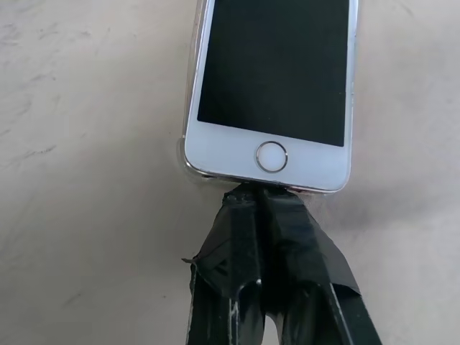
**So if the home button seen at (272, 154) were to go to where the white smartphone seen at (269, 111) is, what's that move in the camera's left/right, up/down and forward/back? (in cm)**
left 0.1, up 1.4, forward 0.1

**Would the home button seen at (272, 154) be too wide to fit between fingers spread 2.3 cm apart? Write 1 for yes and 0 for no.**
0

